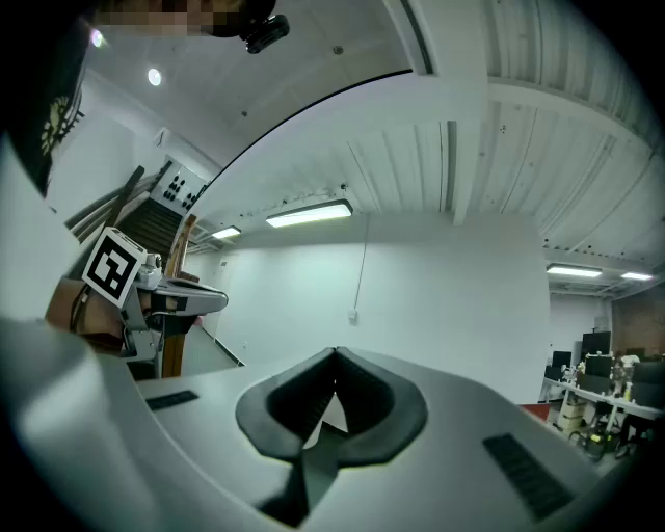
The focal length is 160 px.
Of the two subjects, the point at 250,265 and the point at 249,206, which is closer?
the point at 249,206

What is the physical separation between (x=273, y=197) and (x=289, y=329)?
73.32 inches

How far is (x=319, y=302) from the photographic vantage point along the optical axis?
1.922 meters

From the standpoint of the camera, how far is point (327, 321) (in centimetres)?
178.3

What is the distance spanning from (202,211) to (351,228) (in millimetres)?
3081

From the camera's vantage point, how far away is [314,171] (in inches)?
59.61

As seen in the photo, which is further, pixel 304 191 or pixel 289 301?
pixel 289 301

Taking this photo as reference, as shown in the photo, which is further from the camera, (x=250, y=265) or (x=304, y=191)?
(x=250, y=265)

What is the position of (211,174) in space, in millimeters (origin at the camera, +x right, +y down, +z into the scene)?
(-2680, -2105, 2586)

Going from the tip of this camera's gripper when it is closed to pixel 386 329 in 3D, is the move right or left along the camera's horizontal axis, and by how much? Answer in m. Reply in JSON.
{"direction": "right", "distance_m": 0.522}

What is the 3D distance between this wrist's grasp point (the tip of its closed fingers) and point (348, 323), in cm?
165.5

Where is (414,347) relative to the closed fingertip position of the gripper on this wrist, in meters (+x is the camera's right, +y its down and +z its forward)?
(0.755, 0.672, 1.188)

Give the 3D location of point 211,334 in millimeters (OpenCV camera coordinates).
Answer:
(-2864, 1488, 2964)

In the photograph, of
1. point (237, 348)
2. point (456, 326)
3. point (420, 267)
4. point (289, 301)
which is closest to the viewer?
point (456, 326)

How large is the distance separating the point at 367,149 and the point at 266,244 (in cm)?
243.7

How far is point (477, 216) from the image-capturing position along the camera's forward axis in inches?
53.36

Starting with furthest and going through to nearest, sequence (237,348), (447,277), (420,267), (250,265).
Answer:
1. (250,265)
2. (237,348)
3. (420,267)
4. (447,277)

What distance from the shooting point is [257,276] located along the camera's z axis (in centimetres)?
270.2

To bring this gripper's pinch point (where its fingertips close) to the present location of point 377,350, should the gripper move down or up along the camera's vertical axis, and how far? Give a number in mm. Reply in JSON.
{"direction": "down", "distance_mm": 747}

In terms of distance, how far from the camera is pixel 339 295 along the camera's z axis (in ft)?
6.008

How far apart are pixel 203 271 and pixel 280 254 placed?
3.765 metres

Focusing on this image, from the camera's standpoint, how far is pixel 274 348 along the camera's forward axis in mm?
2001

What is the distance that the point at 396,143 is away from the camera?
40.53 inches

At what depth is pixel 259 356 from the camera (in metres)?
2.079

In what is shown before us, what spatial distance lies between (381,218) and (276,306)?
192.1 centimetres

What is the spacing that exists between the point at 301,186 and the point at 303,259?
1012mm

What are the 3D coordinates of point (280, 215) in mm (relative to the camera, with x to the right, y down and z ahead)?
(-662, -668, 1801)
